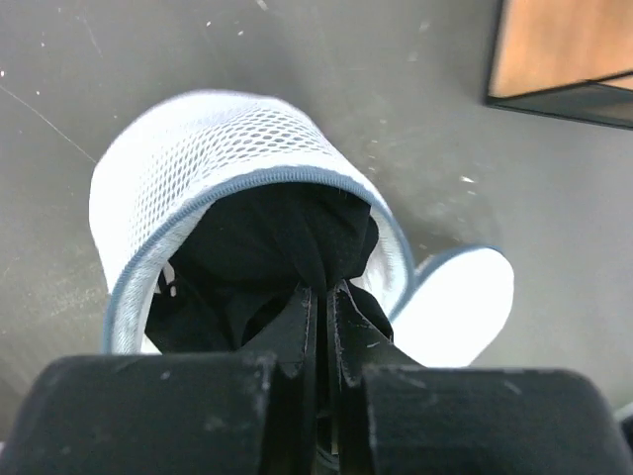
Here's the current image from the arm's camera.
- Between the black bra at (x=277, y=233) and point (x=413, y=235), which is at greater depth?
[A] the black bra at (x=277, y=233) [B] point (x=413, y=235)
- B
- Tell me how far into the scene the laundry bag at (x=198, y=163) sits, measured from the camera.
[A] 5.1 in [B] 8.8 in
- A
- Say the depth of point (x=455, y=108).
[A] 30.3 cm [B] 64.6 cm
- A
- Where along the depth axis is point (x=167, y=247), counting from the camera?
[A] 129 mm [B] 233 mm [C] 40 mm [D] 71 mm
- A
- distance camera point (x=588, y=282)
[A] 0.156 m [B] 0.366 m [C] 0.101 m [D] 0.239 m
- B
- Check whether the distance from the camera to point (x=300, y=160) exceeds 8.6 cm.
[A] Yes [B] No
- A
